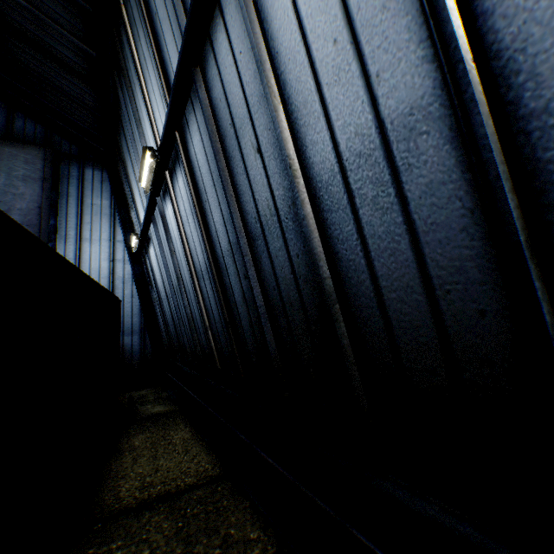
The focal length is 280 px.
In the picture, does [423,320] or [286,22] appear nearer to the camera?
[423,320]

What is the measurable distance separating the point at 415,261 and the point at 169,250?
7.46 meters

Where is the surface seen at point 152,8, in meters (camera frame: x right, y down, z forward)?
(-2.22, -4.79, 4.94)

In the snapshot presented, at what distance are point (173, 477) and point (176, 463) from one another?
49cm

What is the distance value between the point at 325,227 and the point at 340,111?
2.91 feet

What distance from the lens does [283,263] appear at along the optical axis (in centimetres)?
315

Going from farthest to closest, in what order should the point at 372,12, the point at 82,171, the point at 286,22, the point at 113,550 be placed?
the point at 82,171 > the point at 113,550 > the point at 286,22 > the point at 372,12

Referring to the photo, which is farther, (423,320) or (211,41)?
(211,41)

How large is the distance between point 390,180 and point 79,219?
1448 cm

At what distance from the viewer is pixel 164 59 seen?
5012mm

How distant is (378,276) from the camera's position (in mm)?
2096

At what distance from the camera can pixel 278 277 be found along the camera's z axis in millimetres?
3311

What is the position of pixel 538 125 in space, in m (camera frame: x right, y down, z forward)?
(1.15, -0.67, 1.21)

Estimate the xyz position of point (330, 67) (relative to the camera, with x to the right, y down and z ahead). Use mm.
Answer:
(396, -1562, 2061)

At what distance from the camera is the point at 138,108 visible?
7551mm

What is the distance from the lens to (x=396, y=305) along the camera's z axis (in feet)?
6.61

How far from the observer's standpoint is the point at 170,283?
8.70m

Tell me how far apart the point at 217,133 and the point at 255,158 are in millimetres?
1093

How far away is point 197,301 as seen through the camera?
20.4 feet

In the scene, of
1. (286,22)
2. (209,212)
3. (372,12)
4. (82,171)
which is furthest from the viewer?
(82,171)

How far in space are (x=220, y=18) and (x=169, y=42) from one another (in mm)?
2093

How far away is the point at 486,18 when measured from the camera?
128cm

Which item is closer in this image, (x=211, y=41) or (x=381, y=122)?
(x=381, y=122)
